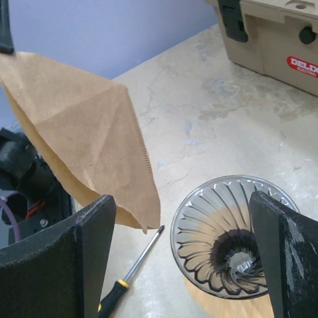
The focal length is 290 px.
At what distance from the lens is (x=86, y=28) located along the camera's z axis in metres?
0.675

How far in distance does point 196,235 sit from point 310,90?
36.2 centimetres

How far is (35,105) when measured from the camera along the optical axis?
0.138 m

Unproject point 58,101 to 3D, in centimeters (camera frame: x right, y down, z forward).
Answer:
(-5.0, -2.9, 14.7)

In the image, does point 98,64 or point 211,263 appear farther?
point 98,64

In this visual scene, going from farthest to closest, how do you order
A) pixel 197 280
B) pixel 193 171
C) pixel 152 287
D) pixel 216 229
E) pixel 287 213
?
1. pixel 193 171
2. pixel 152 287
3. pixel 216 229
4. pixel 197 280
5. pixel 287 213

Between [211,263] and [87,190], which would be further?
[211,263]

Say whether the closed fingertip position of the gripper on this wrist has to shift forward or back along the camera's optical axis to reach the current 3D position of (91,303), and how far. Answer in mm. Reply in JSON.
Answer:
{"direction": "back", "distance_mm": 39}

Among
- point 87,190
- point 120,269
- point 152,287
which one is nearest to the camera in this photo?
point 87,190

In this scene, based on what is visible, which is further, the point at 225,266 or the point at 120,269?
the point at 120,269

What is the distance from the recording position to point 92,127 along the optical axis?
158mm

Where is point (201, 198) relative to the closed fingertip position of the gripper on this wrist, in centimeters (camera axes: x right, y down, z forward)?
(3.0, 0.9, 12.1)

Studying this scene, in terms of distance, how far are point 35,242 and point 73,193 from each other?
0.230ft

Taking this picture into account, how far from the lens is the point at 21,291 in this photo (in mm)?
65

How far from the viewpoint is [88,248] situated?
105 millimetres

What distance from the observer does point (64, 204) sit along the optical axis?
547 millimetres

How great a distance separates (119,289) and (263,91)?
0.424m

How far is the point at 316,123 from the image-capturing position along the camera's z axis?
1.486ft

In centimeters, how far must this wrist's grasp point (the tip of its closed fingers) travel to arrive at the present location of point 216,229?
15.1

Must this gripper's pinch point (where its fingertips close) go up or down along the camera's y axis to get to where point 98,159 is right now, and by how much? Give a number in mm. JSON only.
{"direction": "up", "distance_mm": 28}

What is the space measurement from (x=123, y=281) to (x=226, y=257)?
19.1 centimetres

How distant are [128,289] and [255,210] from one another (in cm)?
34.3

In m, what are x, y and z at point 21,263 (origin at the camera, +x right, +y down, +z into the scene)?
(-0.030, 0.023, 0.065)

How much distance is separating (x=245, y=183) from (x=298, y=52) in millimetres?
287

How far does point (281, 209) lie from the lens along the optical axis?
0.102 m

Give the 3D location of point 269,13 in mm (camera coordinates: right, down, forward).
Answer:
(156, -206, 395)

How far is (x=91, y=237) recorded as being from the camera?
109mm
